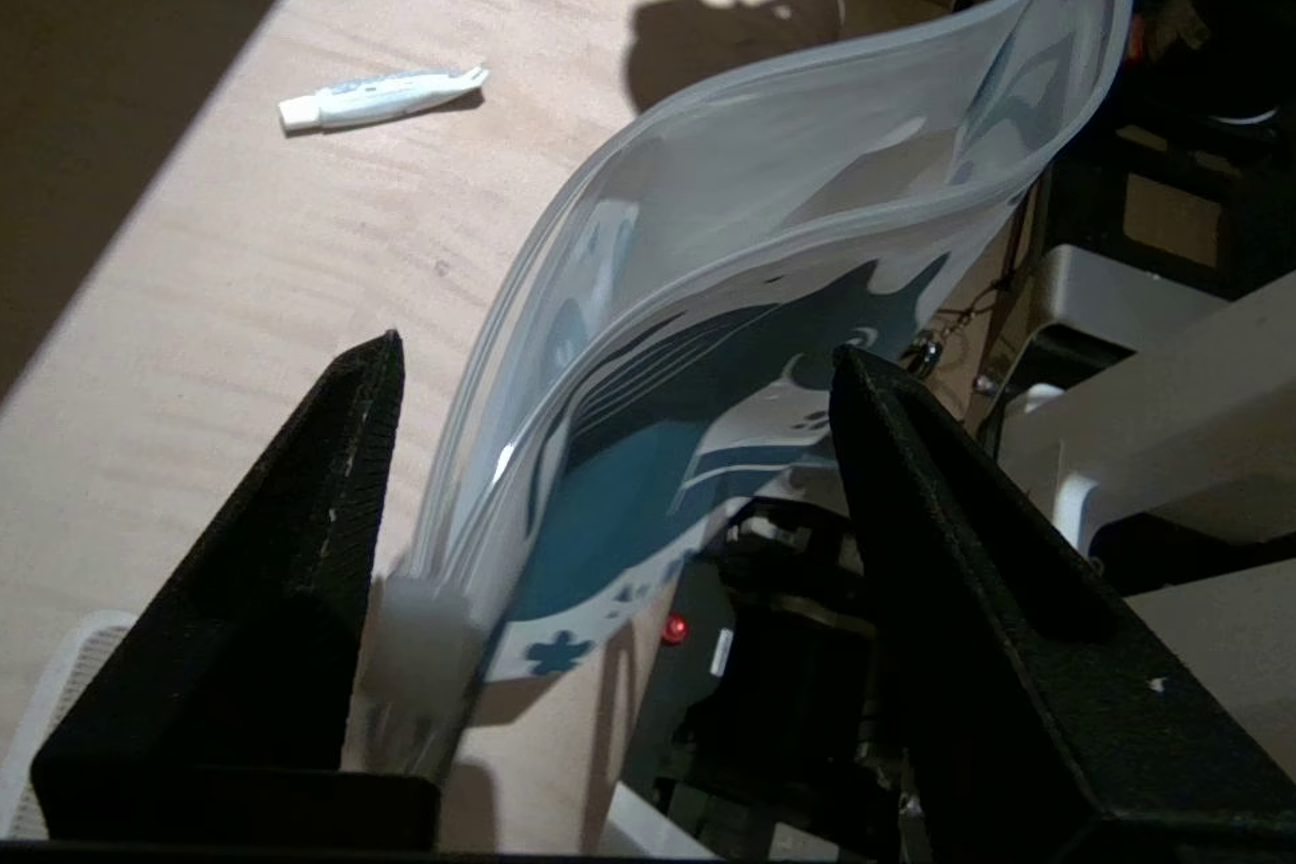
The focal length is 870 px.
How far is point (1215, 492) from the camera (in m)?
0.38
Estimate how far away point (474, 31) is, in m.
0.32
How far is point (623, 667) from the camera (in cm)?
25.9
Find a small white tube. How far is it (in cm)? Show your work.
Pixel: (380, 98)
Endpoints: (280, 119), (487, 77)
Apparent size = √((487 − 280)² + (119 − 77)²) = 211 px
True size ≈ 7.2 cm
Distance = focal length × true size / apparent size = 870 × 7.2 / 211 = 29.7 cm
